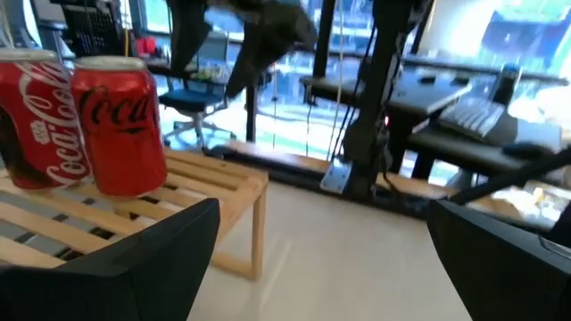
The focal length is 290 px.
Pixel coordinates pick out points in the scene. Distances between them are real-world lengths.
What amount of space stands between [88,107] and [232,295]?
0.968 feet

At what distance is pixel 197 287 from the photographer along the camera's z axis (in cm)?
9.1

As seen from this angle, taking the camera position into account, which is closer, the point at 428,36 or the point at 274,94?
the point at 428,36

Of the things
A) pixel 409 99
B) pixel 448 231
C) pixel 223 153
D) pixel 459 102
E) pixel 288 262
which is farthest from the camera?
pixel 459 102

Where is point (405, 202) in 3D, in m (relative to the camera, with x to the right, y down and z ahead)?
(0.247, 0.084, 0.606)

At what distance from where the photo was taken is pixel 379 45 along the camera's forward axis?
1.569 ft

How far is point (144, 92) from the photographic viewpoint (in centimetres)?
24.2

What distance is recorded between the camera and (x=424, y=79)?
1.219 metres

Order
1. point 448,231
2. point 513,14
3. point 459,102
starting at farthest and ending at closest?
point 513,14, point 459,102, point 448,231

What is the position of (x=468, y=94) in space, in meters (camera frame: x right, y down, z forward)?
(0.810, -0.306, 1.283)

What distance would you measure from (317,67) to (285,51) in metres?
0.811

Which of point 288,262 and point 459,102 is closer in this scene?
point 288,262

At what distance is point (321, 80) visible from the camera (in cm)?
102.0

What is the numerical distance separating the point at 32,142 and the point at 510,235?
326 mm

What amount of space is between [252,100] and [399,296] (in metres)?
2.175

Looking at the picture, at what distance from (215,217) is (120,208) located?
0.697 ft

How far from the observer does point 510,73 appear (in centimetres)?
220.8

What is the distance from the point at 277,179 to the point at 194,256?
1.932 ft

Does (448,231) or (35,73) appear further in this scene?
(35,73)

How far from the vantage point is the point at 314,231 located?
1.746ft

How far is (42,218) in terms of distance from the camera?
24.6 cm

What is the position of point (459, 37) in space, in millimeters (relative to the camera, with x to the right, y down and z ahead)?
(560, -414, 937)

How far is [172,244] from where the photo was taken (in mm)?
74
